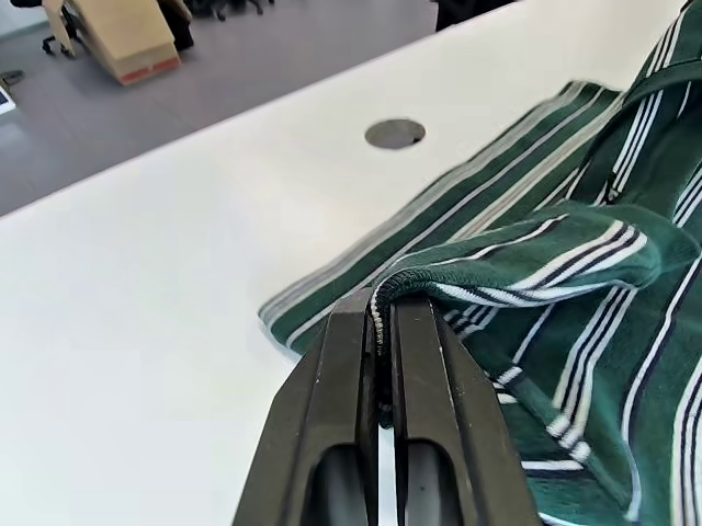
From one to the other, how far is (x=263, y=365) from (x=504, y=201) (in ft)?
0.650

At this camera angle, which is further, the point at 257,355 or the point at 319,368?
the point at 257,355

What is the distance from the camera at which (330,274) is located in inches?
8.64

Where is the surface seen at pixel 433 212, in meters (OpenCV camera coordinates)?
(0.054, -0.053, 0.247)

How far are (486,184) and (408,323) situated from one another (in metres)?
0.219

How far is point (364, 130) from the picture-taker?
0.327 metres

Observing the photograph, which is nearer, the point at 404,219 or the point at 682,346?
the point at 682,346

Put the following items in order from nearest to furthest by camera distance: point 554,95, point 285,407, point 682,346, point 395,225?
point 285,407 → point 682,346 → point 395,225 → point 554,95

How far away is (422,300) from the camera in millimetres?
81

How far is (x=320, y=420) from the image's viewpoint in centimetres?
5.7

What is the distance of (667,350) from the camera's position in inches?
6.11

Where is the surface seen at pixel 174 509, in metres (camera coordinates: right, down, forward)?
(-0.085, 0.103, 0.151)

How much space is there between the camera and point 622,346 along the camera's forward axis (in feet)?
0.516

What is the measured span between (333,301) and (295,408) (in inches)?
5.54

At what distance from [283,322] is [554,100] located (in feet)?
1.136

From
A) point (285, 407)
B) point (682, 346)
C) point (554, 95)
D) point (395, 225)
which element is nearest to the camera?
point (285, 407)

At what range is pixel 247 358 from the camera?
0.192 meters

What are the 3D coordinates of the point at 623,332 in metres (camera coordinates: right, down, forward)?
(0.128, 0.025, 0.162)

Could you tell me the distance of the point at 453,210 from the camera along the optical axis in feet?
0.804

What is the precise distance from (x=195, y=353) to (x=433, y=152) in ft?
0.817

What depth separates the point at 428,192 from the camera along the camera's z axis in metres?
0.264

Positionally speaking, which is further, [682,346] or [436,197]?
[436,197]

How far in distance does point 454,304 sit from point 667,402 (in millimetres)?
130
